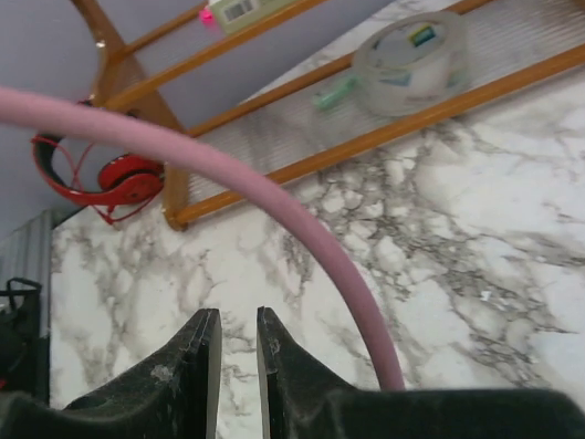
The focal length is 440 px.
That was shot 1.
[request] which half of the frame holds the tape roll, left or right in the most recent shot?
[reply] right
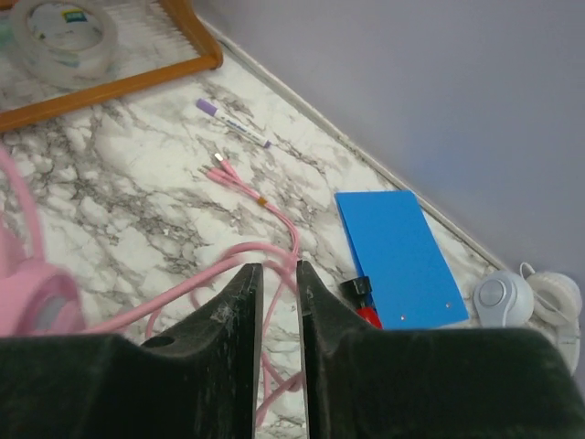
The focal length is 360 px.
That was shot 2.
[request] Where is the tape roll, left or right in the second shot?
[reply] left
